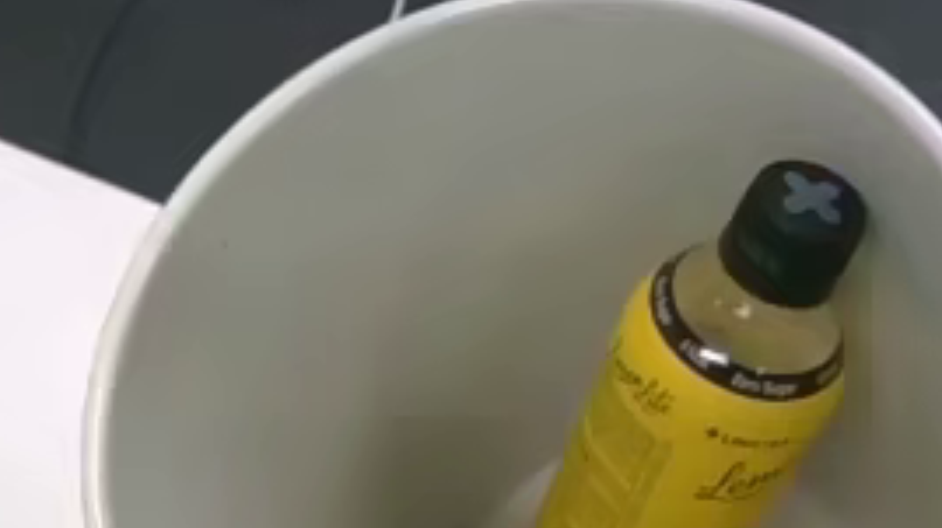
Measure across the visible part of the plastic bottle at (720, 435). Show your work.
Real size ≈ 5.9 cm
Edge pixels: (596, 383), (796, 467)
Apparent size = √((796 - 596)² + (467 - 383)²) = 217 px
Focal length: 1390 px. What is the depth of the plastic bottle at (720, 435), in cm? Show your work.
Depth = focal length × real size / apparent size = 1390 × 5.9 / 217 = 37.8 cm
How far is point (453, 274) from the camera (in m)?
0.41
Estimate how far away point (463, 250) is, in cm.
40.6
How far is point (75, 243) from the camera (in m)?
0.62
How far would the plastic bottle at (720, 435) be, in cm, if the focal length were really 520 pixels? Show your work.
Depth = focal length × real size / apparent size = 520 × 5.9 / 217 = 14.1 cm
